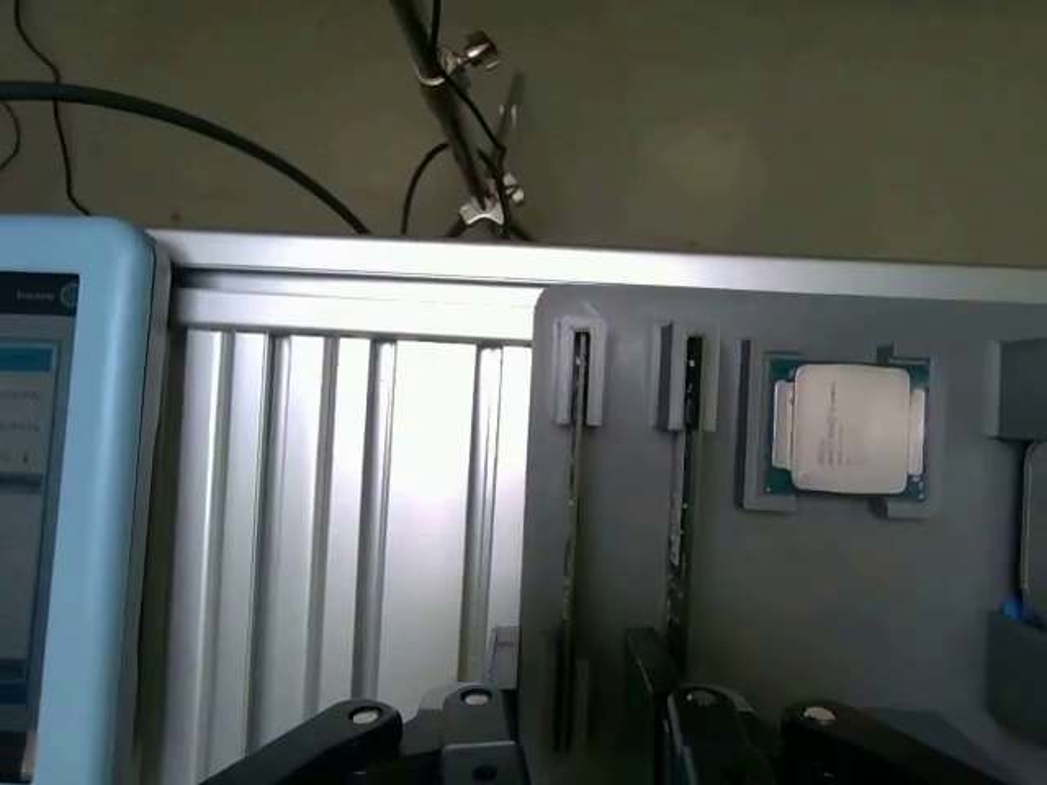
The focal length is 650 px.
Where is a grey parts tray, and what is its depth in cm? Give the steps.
Location: (856, 601)
Edge pixels: (525, 534), (1018, 534)
Size in pixels = 1018 − 525 = 493 px
Physical size ≈ 16.9 cm
Distance = focal length × physical size ÷ size in pixels = 650 × 16.9 ÷ 493 = 22.3 cm
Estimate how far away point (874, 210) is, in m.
1.055
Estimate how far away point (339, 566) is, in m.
0.240
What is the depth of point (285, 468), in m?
0.241
